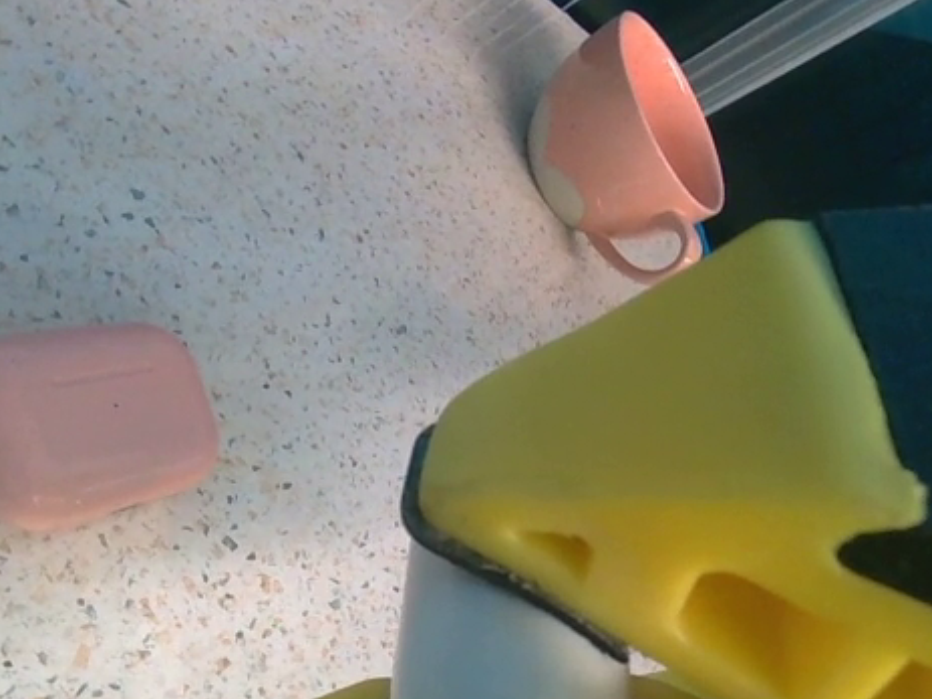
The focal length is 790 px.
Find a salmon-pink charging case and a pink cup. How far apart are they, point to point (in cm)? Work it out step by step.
Salmon-pink charging case: pixel (73, 424), depth ~ 17.3 cm
Pink cup: pixel (623, 152), depth ~ 39.3 cm
Difference in the image plane ~ 21.1 cm
Depth difference = 39.3 - 17.3 = 22.0 cm
Straight-line distance = sqrt(difference in the image plane**2 + depth difference**2) = sqrt(21.1**2 + 22.0**2) = 30.5 cm
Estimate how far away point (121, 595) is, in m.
0.190
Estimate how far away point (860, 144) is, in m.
0.637
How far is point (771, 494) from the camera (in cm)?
4.7
